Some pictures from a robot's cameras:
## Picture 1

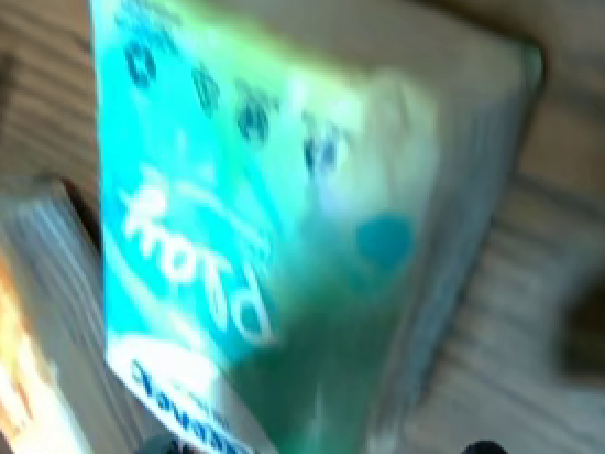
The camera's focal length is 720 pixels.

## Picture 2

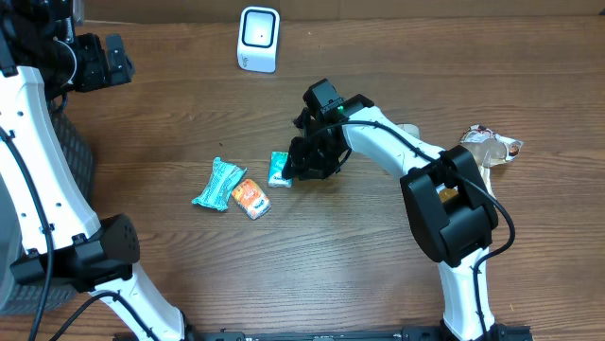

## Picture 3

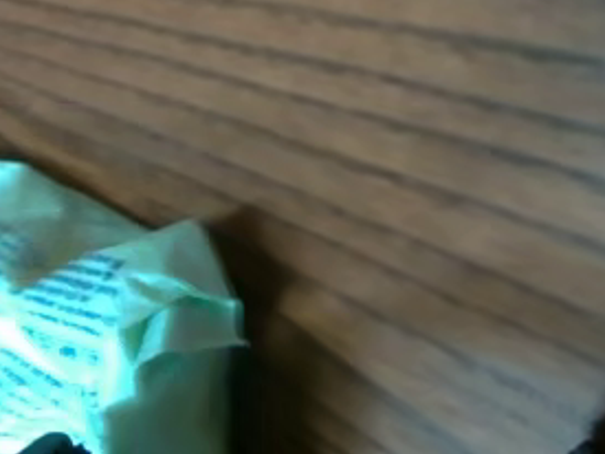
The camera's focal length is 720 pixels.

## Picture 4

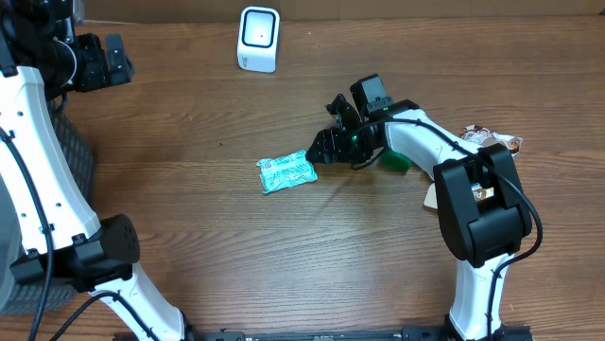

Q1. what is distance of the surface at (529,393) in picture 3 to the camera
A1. 3.9 inches

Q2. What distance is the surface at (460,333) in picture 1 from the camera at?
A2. 4.3 inches

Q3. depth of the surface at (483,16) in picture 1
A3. 3.3 inches

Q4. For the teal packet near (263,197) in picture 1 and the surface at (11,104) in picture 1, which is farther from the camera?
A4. the surface at (11,104) in picture 1

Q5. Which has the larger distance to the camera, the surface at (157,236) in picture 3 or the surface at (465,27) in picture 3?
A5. the surface at (157,236) in picture 3

